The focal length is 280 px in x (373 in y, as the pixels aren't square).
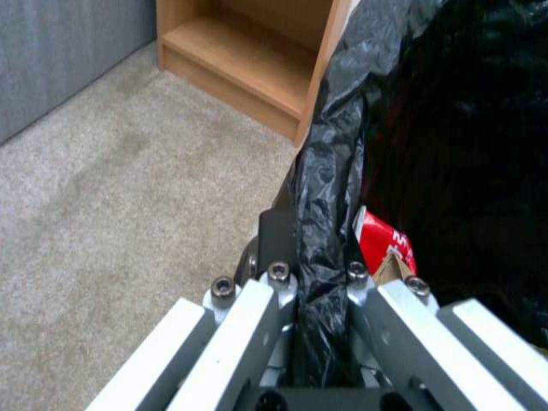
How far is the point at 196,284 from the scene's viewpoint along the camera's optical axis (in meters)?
0.42

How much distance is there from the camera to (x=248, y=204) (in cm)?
53.5

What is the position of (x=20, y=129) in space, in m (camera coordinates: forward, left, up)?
(0.490, 0.447, 0.102)

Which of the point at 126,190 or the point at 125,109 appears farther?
the point at 125,109

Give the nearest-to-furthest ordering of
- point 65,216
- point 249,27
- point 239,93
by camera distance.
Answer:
point 65,216 < point 239,93 < point 249,27

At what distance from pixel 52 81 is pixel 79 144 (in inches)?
4.03

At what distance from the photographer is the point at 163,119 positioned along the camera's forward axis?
60.7 cm

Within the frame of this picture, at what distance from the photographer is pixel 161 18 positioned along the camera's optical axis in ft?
2.10

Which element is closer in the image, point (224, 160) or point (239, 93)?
point (224, 160)

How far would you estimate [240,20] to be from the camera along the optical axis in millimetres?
818

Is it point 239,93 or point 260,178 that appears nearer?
point 260,178

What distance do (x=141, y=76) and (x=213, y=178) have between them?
0.30m

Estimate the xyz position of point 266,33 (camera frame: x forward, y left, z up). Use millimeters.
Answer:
(815, 19, 379)

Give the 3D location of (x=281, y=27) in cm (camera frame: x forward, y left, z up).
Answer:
(83.9, -2.4, 40.6)

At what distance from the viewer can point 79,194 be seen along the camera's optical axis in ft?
1.50

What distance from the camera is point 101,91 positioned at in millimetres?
608

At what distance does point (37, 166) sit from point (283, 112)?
1.558ft

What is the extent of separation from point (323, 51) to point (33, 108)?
54.2 cm

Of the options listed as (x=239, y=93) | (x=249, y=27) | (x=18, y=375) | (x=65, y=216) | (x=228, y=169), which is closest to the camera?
(x=18, y=375)

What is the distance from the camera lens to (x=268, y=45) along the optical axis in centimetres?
77.0

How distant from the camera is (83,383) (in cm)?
32.5

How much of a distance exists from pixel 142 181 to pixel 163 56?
31.1 centimetres

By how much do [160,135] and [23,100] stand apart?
0.22 m
